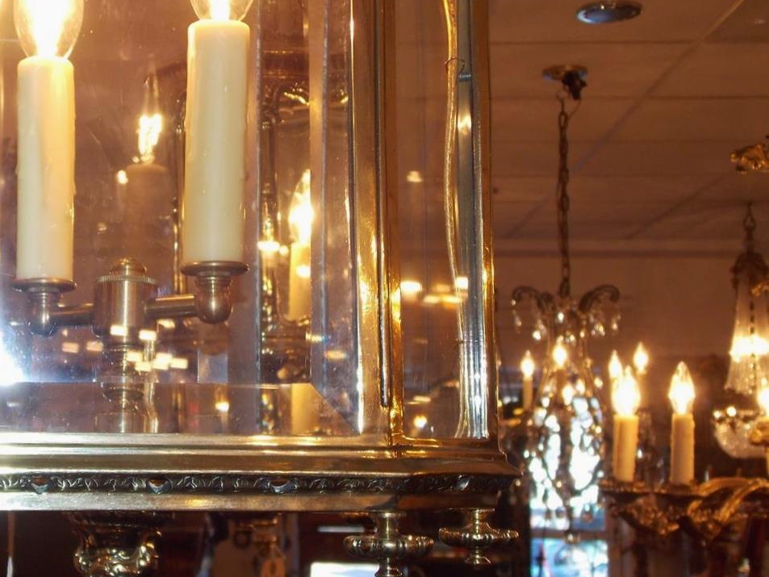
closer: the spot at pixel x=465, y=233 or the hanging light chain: The spot at pixel x=465, y=233
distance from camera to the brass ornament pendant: 0.808 m
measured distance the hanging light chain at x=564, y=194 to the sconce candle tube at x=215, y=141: 2.440 m
